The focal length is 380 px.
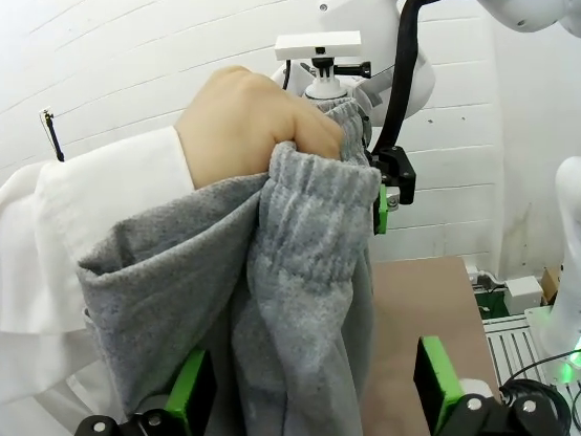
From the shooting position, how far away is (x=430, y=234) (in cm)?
181.8

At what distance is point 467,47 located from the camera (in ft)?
4.570

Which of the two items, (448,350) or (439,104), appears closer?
(448,350)

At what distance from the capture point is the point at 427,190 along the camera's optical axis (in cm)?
172.7

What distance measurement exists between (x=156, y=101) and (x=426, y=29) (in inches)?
52.66

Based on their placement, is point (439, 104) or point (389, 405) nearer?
point (389, 405)

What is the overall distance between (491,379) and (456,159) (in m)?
1.319

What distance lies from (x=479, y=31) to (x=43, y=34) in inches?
89.79

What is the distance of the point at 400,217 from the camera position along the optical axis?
5.969 feet

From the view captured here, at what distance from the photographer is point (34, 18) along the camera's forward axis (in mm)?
1646

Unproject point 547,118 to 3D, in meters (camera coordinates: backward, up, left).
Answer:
(-1.406, 0.454, -1.175)

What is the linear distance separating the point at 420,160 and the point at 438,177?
12.2 centimetres

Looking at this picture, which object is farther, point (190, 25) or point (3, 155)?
point (3, 155)

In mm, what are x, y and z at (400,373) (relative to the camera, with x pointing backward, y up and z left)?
(-561, -250, -180)

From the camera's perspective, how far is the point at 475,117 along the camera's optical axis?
1521mm

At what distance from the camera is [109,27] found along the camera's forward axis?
1.644m

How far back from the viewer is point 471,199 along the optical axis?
168.5 centimetres

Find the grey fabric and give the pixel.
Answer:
(304, 244)
